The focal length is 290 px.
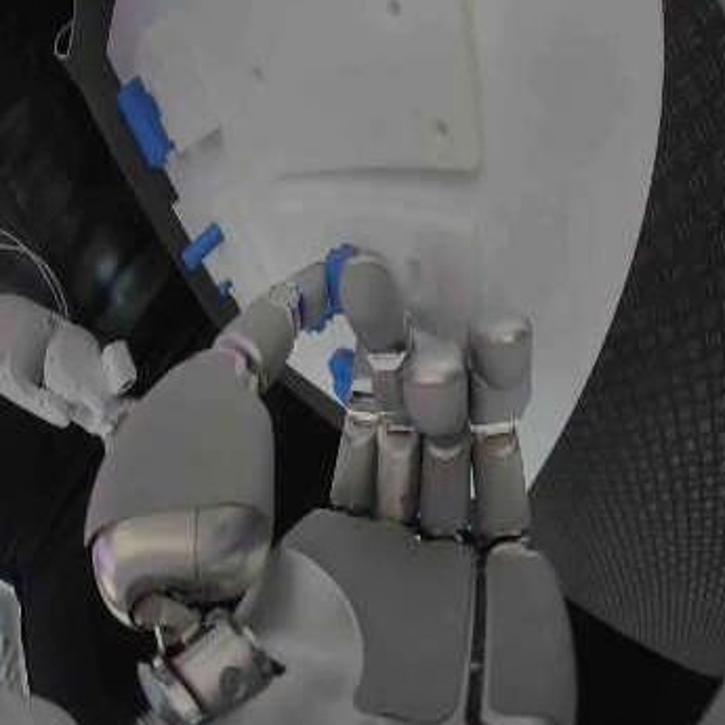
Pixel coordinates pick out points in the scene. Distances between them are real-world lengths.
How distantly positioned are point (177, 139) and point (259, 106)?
96mm

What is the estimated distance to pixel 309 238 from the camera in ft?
0.497

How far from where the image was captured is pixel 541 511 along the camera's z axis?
0.187 meters

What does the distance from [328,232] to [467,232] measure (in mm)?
71

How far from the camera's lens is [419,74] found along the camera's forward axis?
0.067 meters

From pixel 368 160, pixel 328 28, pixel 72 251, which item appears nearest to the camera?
pixel 328 28

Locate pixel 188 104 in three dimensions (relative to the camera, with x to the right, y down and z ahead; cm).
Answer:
(-10.8, -13.3, 13.1)

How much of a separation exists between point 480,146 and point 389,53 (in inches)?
1.39

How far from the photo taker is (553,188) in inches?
2.81

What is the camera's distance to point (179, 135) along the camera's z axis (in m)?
0.147

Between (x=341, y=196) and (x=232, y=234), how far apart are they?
0.121m

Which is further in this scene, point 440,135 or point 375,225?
point 375,225

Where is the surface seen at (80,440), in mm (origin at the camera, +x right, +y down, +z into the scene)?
(-1270, 307, 882)

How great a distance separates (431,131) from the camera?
0.251 feet

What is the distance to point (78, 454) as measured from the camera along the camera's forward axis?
2.881ft

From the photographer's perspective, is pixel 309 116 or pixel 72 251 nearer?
pixel 309 116

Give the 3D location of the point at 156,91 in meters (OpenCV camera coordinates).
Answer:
(-0.146, -0.161, 0.136)

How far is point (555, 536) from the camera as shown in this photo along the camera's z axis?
7.63 inches

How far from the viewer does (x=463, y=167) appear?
0.256 ft

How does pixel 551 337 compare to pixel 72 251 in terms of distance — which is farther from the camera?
pixel 72 251

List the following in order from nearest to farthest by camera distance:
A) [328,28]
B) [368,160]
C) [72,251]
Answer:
1. [328,28]
2. [368,160]
3. [72,251]

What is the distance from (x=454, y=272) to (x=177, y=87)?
19.1cm

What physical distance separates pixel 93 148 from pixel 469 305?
73.0 cm
